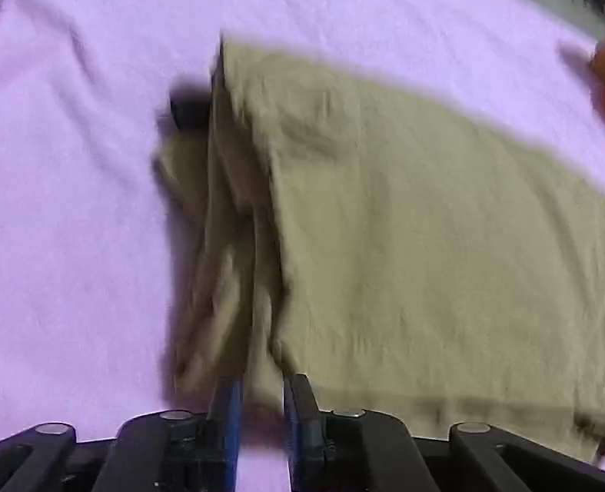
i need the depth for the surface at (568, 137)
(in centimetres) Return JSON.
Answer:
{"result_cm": 47.2}
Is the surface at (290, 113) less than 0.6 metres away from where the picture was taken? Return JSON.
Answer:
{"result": true}
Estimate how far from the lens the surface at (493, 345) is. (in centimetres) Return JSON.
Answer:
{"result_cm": 22.8}
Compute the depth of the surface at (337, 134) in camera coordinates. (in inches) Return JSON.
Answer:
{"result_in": 10.1}
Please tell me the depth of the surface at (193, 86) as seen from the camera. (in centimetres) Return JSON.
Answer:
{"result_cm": 31.2}
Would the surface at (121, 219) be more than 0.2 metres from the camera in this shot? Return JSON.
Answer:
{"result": true}
